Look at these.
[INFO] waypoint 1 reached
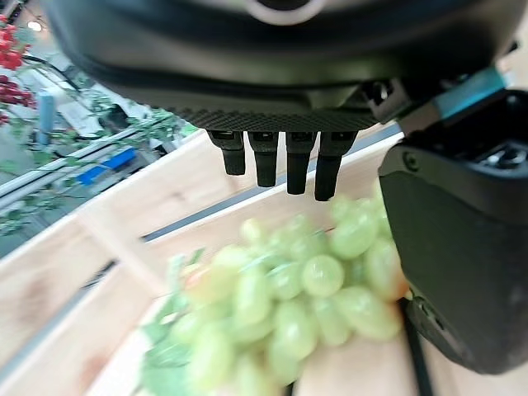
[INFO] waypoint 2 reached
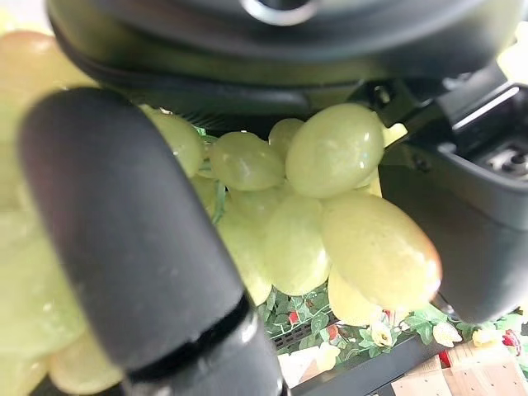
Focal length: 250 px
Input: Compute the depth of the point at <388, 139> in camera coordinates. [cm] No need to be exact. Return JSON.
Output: {"estimate_cm": 7}
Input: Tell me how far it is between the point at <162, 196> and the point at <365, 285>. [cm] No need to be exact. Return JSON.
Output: {"estimate_cm": 5}
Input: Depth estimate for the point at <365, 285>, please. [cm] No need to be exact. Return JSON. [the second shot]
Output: {"estimate_cm": 6}
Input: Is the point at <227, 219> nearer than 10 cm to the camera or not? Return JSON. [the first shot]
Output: {"estimate": false}
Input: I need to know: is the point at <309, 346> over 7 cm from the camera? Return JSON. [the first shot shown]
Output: {"estimate": true}
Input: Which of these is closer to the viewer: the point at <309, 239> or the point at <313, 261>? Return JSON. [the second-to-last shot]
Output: {"estimate": "point at <313, 261>"}
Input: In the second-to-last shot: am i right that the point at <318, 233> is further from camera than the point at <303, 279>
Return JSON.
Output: {"estimate": true}
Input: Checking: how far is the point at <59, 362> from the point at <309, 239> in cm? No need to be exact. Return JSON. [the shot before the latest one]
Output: {"estimate_cm": 28}
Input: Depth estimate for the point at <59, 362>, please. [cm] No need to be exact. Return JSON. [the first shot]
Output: {"estimate_cm": 24}
